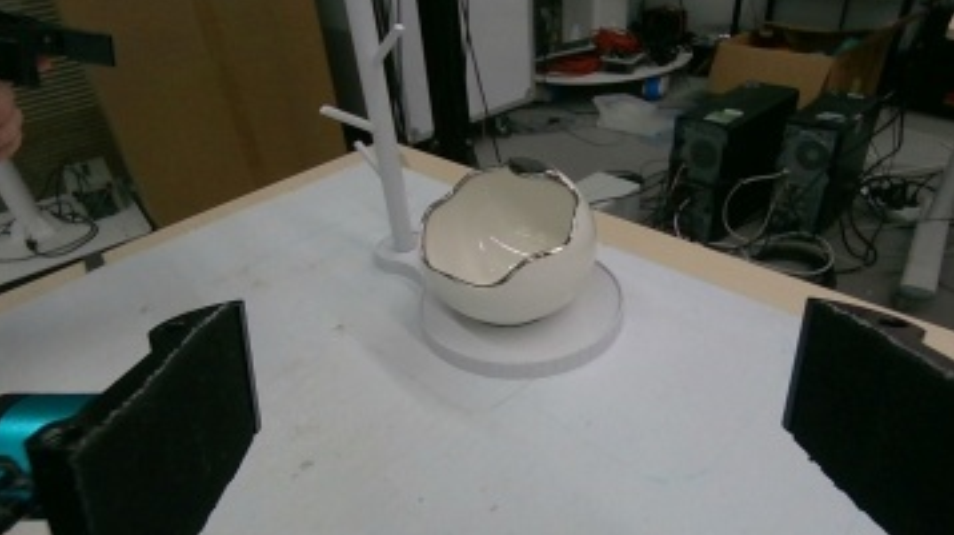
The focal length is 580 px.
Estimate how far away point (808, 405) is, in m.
0.089
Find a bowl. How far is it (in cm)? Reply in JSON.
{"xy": [507, 246], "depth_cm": 46.4}
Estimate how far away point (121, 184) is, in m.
2.194
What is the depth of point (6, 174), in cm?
195.1
